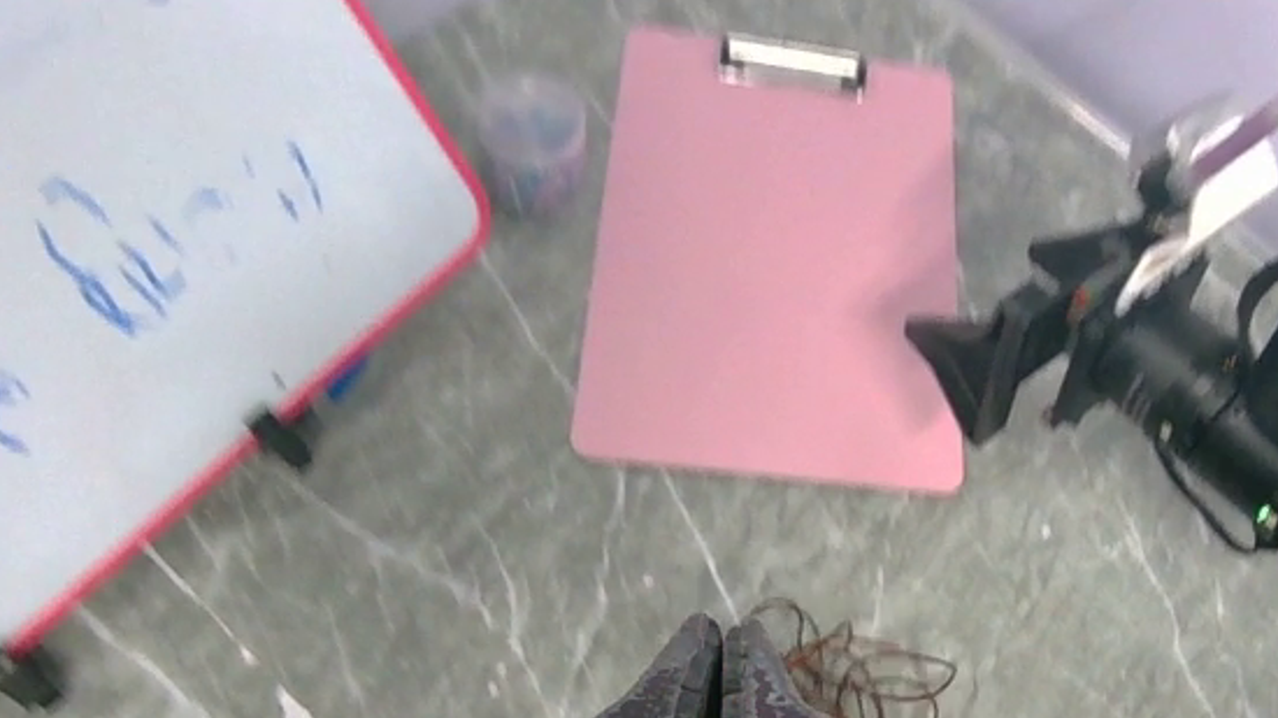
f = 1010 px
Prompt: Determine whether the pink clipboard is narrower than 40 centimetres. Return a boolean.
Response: true

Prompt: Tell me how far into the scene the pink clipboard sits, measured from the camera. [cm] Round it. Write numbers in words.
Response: sixty-two centimetres

